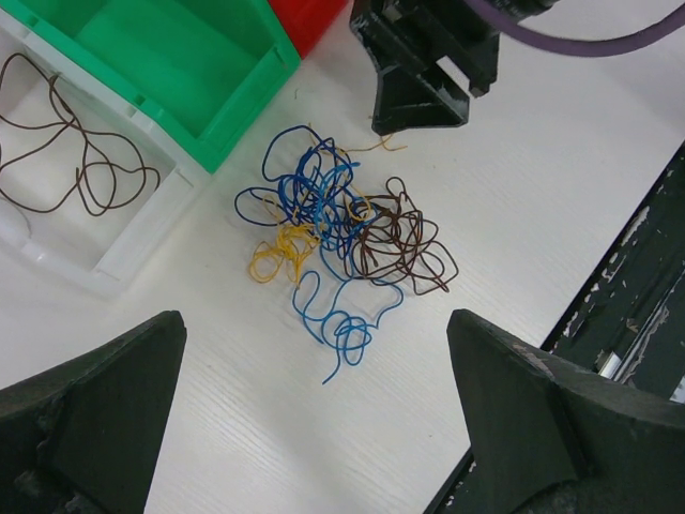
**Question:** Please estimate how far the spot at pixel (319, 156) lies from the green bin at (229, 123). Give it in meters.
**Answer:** It's about 0.083 meters.

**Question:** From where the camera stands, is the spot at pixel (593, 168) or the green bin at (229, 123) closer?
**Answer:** The green bin at (229, 123), by the look of it.

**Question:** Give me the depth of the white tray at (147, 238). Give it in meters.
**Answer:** Depth: 0.341 meters.

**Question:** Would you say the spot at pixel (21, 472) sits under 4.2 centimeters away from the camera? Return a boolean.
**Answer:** False

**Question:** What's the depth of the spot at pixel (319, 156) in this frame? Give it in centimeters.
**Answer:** Maybe 40.0 centimeters.

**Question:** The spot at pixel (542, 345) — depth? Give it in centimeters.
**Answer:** I'd say 41.5 centimeters.

